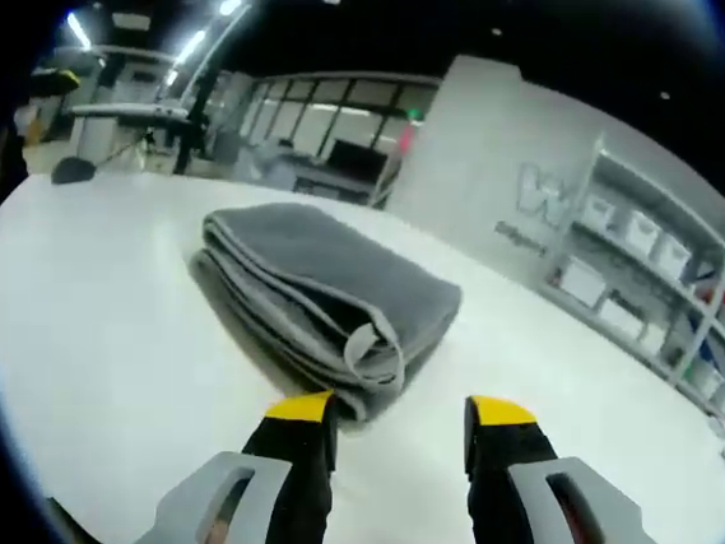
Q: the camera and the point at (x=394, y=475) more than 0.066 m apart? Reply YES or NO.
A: YES
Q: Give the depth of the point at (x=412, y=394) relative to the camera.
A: Its depth is about 0.17 m.
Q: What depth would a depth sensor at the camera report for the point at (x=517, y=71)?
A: 1.81 m from the camera.
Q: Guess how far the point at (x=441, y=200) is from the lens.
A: About 2.46 m from the camera.
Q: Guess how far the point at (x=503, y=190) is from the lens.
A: About 2.21 m.
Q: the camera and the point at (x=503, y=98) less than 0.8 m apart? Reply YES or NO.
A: NO
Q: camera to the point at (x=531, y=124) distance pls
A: Close to 1.95 m.
